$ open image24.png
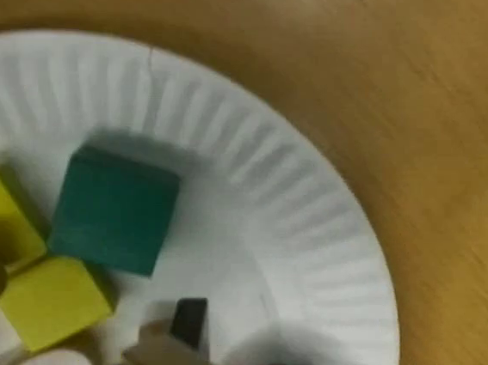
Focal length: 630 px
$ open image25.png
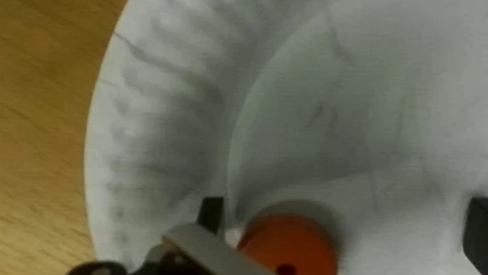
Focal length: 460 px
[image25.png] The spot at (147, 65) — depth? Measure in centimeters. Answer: Approximately 15.6 cm
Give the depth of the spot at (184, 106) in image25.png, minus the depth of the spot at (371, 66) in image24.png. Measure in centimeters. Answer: -6.0 cm
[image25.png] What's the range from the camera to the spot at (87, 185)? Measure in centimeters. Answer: Approximately 16.5 cm
